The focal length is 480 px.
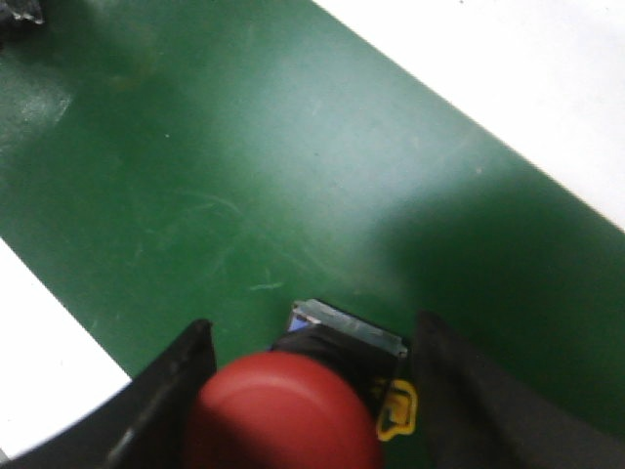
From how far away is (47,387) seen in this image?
278 mm

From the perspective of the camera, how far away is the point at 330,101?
0.520 ft

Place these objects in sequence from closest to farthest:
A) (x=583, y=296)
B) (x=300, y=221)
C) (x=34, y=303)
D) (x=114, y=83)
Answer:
(x=583, y=296), (x=300, y=221), (x=114, y=83), (x=34, y=303)

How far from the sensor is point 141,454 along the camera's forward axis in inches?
2.66

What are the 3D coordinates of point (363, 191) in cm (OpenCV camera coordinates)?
(1.8, -1.0, 15.5)

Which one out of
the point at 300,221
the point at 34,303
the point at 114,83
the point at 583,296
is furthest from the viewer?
the point at 34,303

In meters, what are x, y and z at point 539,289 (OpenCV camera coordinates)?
(0.067, 0.019, 0.141)

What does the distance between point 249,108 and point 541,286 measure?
10.9 centimetres

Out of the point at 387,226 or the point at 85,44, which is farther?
the point at 85,44

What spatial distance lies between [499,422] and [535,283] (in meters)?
0.08

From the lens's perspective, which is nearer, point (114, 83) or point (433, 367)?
point (433, 367)

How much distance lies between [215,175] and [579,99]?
0.14 m

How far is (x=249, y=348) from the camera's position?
166mm

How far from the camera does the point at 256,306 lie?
16.6 centimetres

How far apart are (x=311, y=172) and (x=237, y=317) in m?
0.06

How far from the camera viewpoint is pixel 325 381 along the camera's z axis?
0.08 m

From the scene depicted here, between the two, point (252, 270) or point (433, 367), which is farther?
point (252, 270)

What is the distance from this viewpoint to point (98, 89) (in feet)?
0.60

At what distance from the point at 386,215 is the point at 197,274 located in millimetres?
70

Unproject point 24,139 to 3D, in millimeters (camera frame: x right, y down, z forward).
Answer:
(-113, -33, 193)

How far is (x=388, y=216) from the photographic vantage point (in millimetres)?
153

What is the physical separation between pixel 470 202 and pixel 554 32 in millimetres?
98

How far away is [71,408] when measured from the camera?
273 mm
